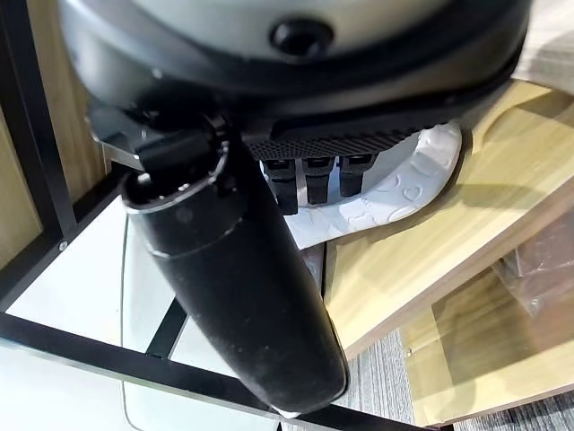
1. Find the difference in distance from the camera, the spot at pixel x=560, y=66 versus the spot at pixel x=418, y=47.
5.2 centimeters
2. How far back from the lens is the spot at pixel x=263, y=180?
6.1 centimeters
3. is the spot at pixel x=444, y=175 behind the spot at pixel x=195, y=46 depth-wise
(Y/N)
Y
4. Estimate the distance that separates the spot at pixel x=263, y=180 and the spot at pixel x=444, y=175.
14.4 centimeters
